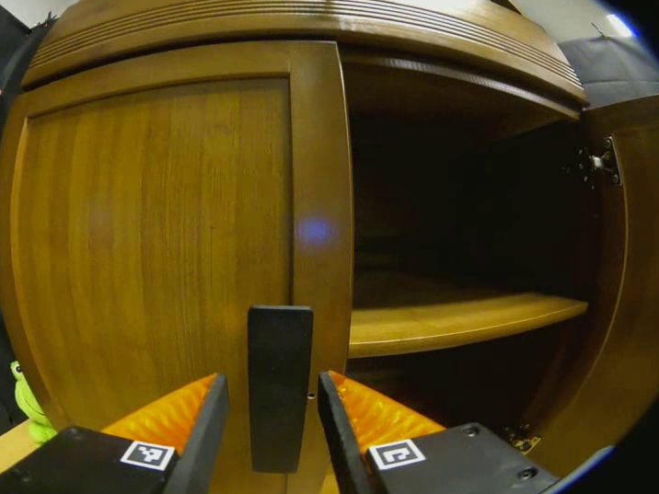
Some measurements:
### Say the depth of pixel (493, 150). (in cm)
approx. 38.5 centimetres

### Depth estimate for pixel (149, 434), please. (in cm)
approx. 7.0 centimetres

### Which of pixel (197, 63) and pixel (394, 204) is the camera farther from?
pixel (394, 204)

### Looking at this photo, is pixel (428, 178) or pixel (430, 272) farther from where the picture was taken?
pixel (428, 178)

